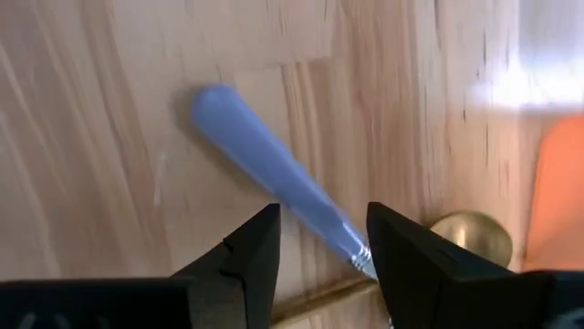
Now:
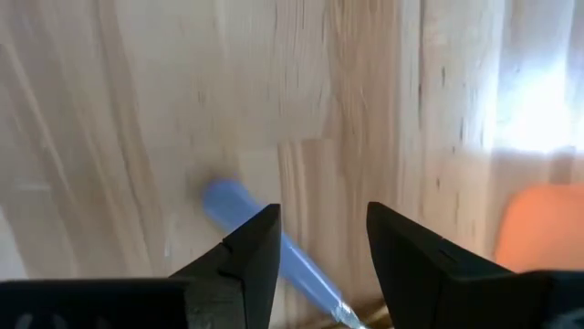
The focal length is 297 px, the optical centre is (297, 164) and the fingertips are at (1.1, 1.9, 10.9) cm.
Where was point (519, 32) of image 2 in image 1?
out of view
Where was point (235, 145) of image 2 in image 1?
[232, 63]
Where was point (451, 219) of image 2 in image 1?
[482, 160]
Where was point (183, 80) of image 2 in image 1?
out of view
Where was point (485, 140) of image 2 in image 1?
[511, 62]
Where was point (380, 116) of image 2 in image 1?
[394, 34]
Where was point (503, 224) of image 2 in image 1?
[539, 165]
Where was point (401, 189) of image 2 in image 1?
[424, 123]
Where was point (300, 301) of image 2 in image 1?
[317, 249]
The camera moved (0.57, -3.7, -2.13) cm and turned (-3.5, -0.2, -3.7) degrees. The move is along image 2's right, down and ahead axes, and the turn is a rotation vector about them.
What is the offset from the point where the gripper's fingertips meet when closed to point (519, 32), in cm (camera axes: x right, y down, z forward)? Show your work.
Same point in image 1: out of view, so can't triangulate
Estimated depth: about 15.1 cm
Right of the camera = (x - centre x) * depth / focal length = (519 - 297) * 15.1 / 297 = 11.3 cm
Down from the camera = (y - centre y) * depth / focal length = (32 - 164) * 15.1 / 297 = -6.7 cm
Offset = (right, down, depth) - fingertips = (11.3, -6.7, 15.1) - (1.1, 1.9, 10.9) = (10.2, -8.6, 4.2) cm
Would closing now pinch that exact spot? no
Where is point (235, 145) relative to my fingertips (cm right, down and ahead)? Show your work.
Same point in image 1: (232, 63)
Lens distortion: small
Without the rotation = (232, 63) rotated by (3.5, 0.2, 3.7) degrees = (239, 38)
Parallax in y = 38 - 145 = -107 px
Pixels from centre = 38 - 164 = -126 px
Depth = (focal length * move down - pixels from centre * move ahead) / parallax = (297 * (-3.7) - (-126) * (-2.13)) / (-107) = (-1098.9 - 268.38) / (-107) = -1367.28 / (-107) = 12.8 cm
Right of the camera = (x - centre x) * depth / focal length = (235 - 297) * 12.8 / 297 = -2.7 cm
Down from the camera = (y - centre y) * depth / focal length = (145 - 164) * 12.8 / 297 = -0.8 cm
Offset = (right, down, depth) - fingertips = (-2.7, -0.8, 12.8) - (1.1, 1.9, 10.9) = (-3.8, -2.7, 1.9) cm
Would closing now pinch that exact spot? no
